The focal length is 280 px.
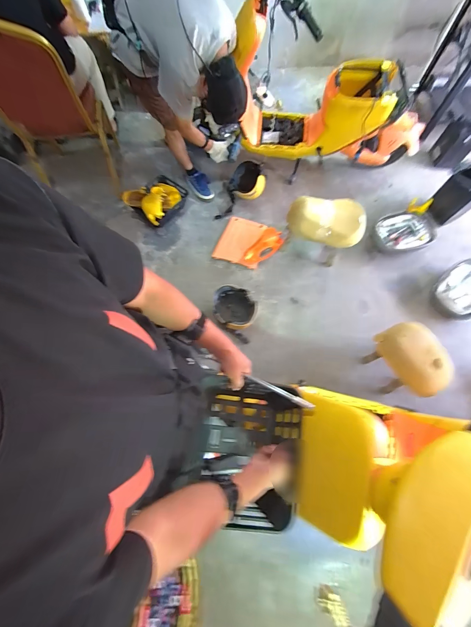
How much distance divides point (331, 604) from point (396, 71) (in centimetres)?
210.9

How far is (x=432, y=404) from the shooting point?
1.602 meters

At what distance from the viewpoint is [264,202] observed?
1.908 m

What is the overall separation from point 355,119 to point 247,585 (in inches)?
93.18

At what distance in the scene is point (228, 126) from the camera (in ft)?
4.454

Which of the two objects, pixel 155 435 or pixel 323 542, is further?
pixel 323 542

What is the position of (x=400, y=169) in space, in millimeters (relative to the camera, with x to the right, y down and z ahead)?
(1241, -1084, 2132)

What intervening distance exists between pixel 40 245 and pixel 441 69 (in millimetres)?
2825

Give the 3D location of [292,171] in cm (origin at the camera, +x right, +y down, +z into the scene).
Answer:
(39.1, -98.3, 195.6)

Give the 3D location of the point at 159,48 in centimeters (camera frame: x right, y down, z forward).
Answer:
(-30.7, -107.7, 114.7)

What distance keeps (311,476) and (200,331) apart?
0.446 m

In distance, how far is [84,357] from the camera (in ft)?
0.846

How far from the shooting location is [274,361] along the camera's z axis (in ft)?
5.110

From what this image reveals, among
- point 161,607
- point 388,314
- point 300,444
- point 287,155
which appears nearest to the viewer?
point 300,444

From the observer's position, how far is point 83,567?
0.725 feet

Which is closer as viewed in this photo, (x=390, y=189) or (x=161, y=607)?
(x=161, y=607)

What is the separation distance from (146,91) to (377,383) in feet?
6.344

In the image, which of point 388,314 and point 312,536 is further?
point 388,314

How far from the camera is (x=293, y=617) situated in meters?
1.222

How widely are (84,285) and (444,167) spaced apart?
2.626 meters

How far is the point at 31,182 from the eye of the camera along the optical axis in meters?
0.264

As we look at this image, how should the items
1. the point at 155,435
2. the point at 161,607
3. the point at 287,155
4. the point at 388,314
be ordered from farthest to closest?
the point at 287,155, the point at 388,314, the point at 161,607, the point at 155,435

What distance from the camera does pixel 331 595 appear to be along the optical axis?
494 mm
